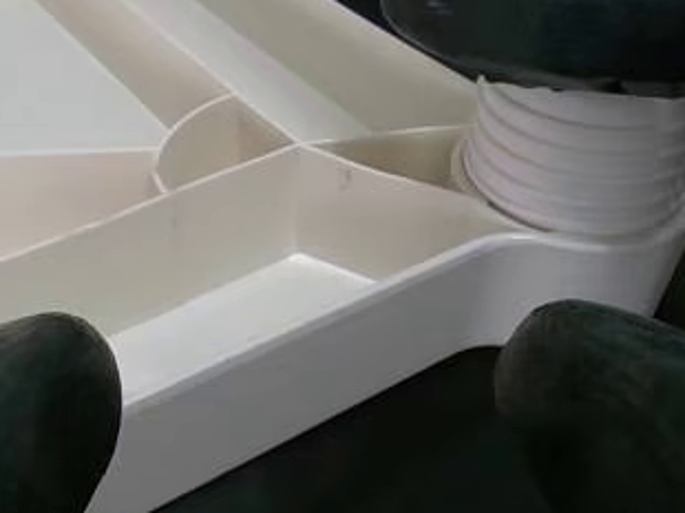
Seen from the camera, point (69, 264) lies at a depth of 0.178 m.
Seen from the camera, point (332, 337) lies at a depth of 0.165 m.
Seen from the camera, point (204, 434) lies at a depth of 0.160 m.
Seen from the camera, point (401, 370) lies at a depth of 0.187 m.
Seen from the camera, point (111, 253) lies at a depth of 0.184 m.
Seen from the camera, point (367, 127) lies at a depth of 0.265 m.
